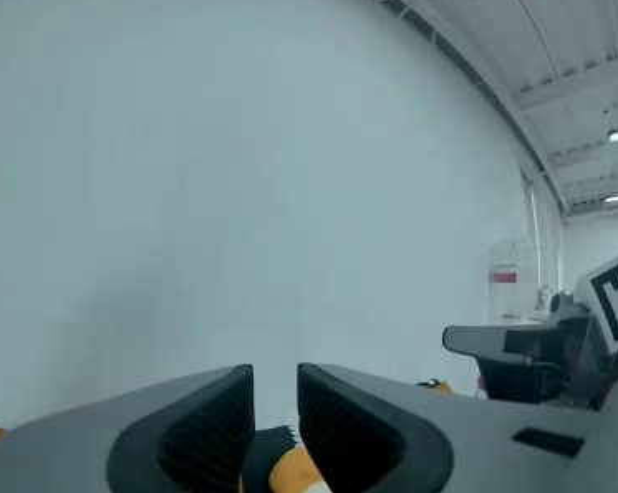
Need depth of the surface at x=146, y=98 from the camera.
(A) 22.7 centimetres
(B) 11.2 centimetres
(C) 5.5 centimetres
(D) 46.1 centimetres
D
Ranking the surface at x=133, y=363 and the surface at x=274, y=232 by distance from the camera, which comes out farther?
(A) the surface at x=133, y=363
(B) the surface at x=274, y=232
B
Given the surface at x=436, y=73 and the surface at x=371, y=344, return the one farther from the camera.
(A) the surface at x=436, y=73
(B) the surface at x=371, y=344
A
